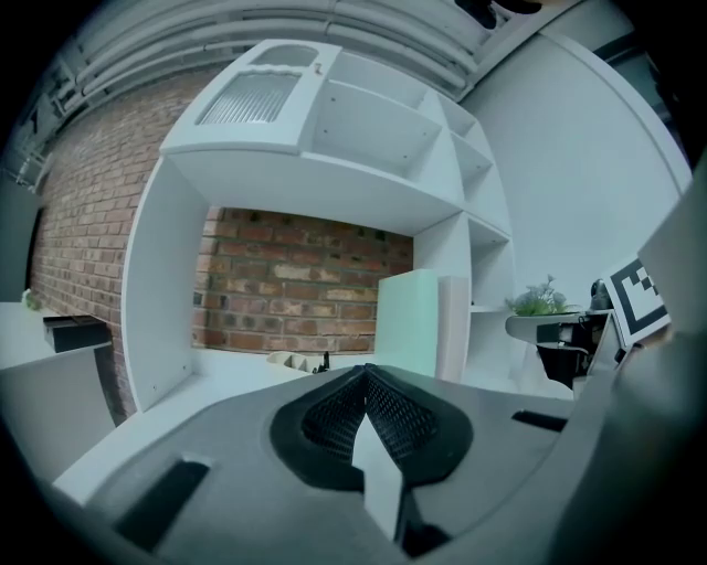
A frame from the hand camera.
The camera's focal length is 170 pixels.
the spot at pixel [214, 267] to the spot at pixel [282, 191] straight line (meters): 0.338
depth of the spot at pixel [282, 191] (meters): 0.351
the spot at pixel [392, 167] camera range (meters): 0.592
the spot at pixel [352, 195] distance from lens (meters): 0.369
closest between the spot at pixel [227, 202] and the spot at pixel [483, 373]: spot at pixel [227, 202]
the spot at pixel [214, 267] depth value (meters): 0.439
